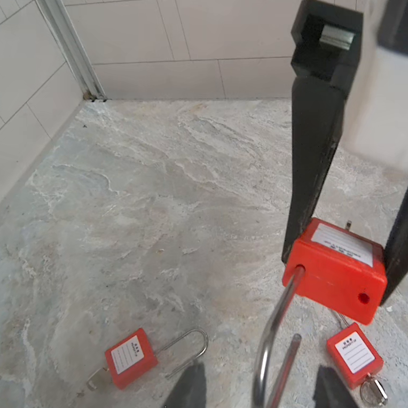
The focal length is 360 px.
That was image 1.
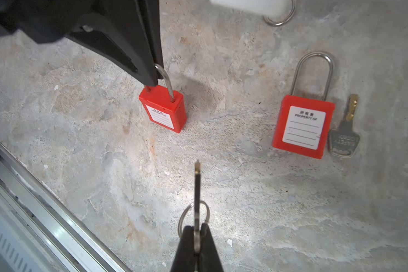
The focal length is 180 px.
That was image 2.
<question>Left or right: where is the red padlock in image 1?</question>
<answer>right</answer>
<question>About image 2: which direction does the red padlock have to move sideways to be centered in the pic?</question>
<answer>left</answer>
